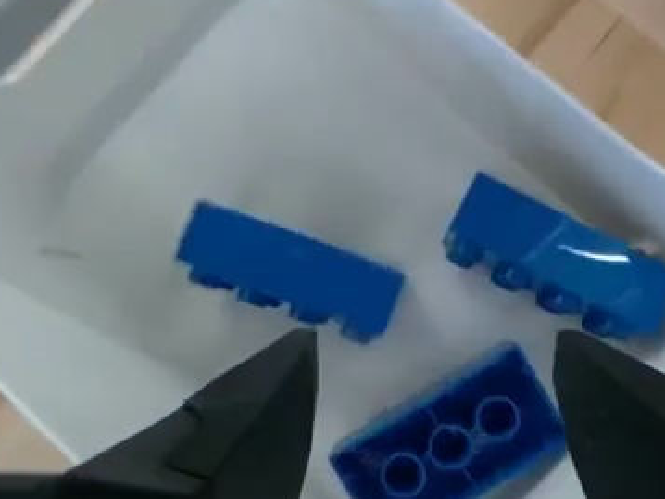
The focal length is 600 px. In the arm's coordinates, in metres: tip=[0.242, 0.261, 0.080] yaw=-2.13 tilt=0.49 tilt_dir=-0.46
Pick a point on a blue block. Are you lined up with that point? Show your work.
Blue block: pixel (475, 429)
Spot straight below the gripper: (439, 351)
Gap right in the picture ≈ 0.010 m
Gap up in the picture ≈ -0.021 m
Picture right, in the arm's axes = (cos(yaw), sin(yaw)) = (cos(-2.13), sin(-2.13)) = (-0.531, -0.848)
Picture up, in the arm's axes = (-sin(yaw), cos(yaw)) = (0.848, -0.531)
Move = gap right × picture right + gap up × picture up = 0.010 × (-0.531, -0.848) + (-0.021) × (0.848, -0.531) = (-0.023, 0.003) m
Goal = tip + move = (0.242, 0.261) + (-0.023, 0.003) = (0.219, 0.264) m
Length of the move = √((-0.023)² + 0.003²) = 0.023 m
Lined up (within 0.02 m)? 0.023 ≥ 0.02, so no
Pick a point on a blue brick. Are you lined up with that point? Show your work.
Blue brick: pixel (599, 281)
Spot straight below the gripper: (439, 351)
Gap right in the picture ≈ 0.044 m
Gap up in the picture ≈ 0.020 m
Picture right, in the arm's axes = (cos(yaw), sin(yaw)) = (cos(-2.13), sin(-2.13)) = (-0.531, -0.848)
Picture up, in the arm's axes = (-sin(yaw), cos(yaw)) = (0.848, -0.531)
Move = gap right × picture right + gap up × picture up = 0.044 × (-0.531, -0.848) + 0.020 × (0.848, -0.531) = (-0.006, -0.048) m
Goal = tip + move = (0.242, 0.261) + (-0.006, -0.048) = (0.236, 0.213) m
Length of the move = √((-0.006)² + (-0.048)²) = 0.048 m
Lined up (within 0.02 m)? 0.048 ≥ 0.02, so no
